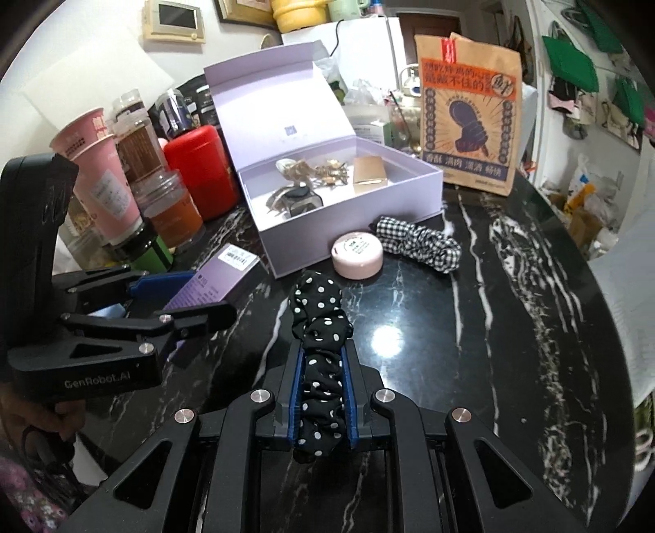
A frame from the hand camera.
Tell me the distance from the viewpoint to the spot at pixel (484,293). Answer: 7.8 inches, roughly.
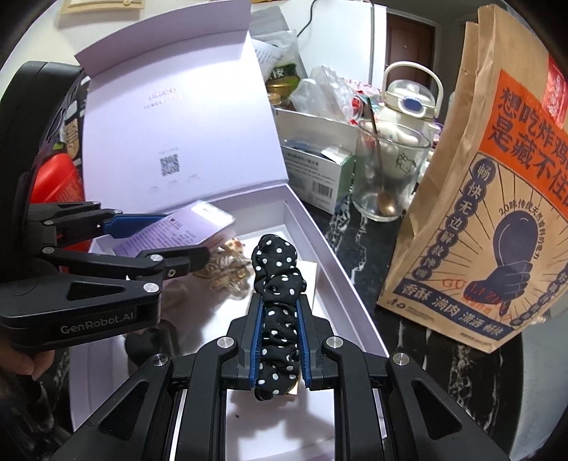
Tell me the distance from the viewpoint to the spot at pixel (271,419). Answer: 4.7 inches, roughly.
